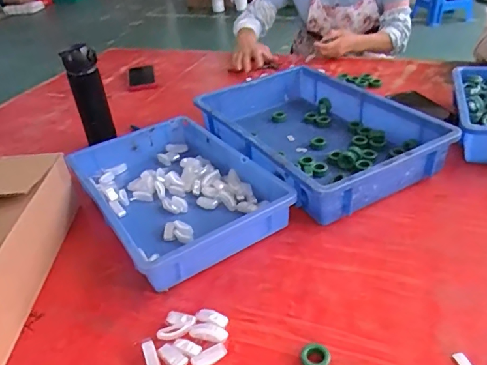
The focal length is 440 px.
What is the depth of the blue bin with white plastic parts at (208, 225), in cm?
72.4
